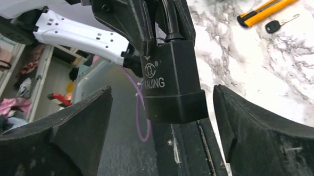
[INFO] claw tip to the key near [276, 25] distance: 352 millimeters
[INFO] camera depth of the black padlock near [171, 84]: 117 millimeters
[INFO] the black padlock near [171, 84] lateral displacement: 6 millimeters right
